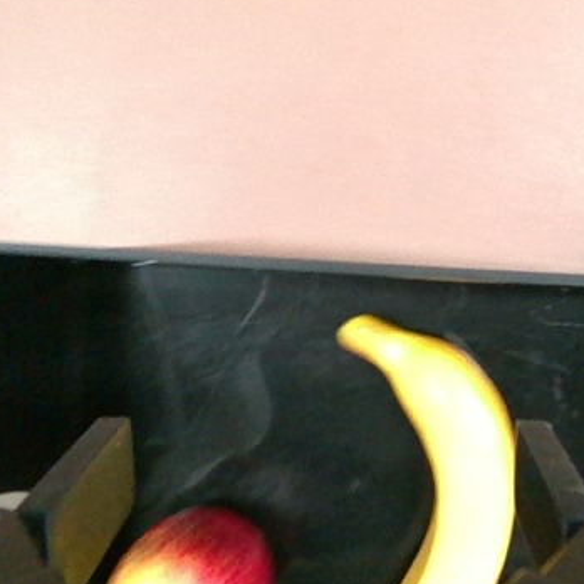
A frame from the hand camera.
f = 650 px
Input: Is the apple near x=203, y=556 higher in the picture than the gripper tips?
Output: No.
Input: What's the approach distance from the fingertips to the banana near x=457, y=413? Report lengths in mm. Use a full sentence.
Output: Ignoring sideways offset, the banana near x=457, y=413 is ahead of the fingertips along the gripper's axis by 119 millimeters.
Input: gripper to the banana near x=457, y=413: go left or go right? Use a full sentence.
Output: The banana near x=457, y=413 lies to the gripper's right.
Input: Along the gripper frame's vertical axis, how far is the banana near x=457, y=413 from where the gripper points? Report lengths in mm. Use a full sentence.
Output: The TCP, moving up or down in the end effector's frame to center on the banana near x=457, y=413, needs to go 38 millimeters down.
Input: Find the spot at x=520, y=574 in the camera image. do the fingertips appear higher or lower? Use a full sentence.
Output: The fingertips are higher in the camera image.
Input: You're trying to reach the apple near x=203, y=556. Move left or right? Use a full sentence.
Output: To bring the tool in line with the apple near x=203, y=556, nudge it left.
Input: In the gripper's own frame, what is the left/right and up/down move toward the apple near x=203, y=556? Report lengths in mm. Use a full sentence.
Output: The sideways and vertical offset from the gripper's axis to the apple near x=203, y=556 is 58 millimeters left and 95 millimeters down.
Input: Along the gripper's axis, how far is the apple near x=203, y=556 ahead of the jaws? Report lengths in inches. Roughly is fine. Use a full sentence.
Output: Only counting the approach direction, the apple near x=203, y=556 is forward of the fingertip plane by 4 inches.
